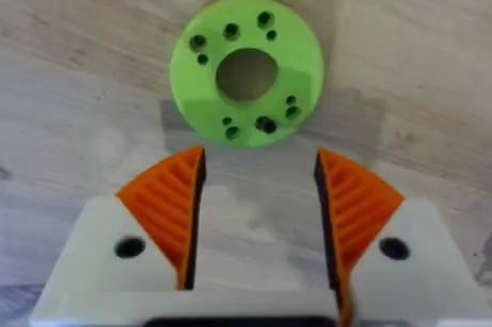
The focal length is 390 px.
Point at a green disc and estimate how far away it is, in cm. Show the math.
Position in the image: (241, 22)
Endpoints: (170, 71), (323, 71)
Apparent size = 323 - 170 = 153 px
True size ≈ 8.8 cm
Distance from the camera = focal length · true size / apparent size = 390 · 8.8 / 153 = 22.4 cm
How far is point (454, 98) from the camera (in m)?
0.265
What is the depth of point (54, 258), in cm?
30.0
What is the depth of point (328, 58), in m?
0.245
